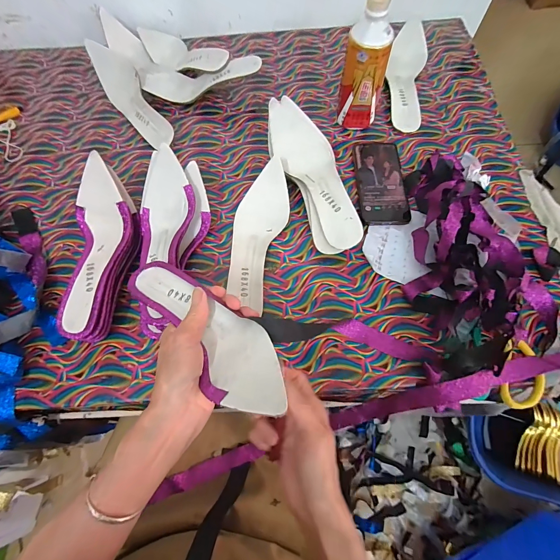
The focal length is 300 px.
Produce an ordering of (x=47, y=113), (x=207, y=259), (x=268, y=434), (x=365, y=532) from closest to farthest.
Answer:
(x=268, y=434) → (x=207, y=259) → (x=47, y=113) → (x=365, y=532)

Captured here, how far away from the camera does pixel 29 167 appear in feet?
1.824

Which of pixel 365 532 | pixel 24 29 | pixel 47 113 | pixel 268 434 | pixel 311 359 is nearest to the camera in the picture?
pixel 268 434

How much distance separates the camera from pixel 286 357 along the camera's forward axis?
0.406 m

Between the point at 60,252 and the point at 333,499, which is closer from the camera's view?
the point at 333,499

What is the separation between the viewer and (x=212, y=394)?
269mm

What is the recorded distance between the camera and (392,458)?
37.05 inches

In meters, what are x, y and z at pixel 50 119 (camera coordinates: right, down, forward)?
(-0.458, -0.320, 0.607)

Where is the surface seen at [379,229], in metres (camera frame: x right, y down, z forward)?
(0.155, -0.079, 0.475)

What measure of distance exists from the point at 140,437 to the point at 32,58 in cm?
88.0

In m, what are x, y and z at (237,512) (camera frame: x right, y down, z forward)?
(-0.058, 0.314, 0.412)

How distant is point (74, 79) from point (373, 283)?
0.749m

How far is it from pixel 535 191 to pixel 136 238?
645mm

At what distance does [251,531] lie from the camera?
1.328 ft

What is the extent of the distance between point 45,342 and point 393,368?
0.478 m

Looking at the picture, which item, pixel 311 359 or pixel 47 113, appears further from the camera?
pixel 47 113

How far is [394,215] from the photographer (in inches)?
18.86

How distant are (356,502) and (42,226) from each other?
1065 mm

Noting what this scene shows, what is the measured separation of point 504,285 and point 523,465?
80.5 centimetres

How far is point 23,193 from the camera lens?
52.9cm

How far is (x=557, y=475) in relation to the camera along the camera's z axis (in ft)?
2.692

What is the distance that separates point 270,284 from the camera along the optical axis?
449 millimetres
